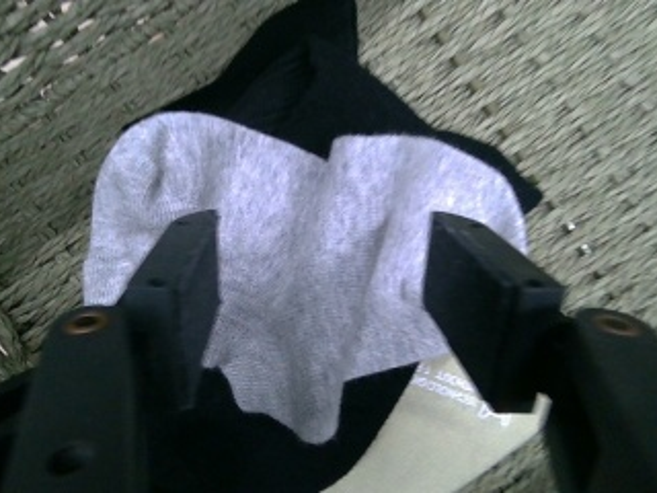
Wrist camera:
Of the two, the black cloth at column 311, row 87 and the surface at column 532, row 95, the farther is the surface at column 532, row 95.
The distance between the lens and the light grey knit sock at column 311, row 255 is 11.7 cm.
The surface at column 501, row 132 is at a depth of 16.8 cm.
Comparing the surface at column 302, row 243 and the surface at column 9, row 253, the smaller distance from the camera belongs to the surface at column 302, row 243.
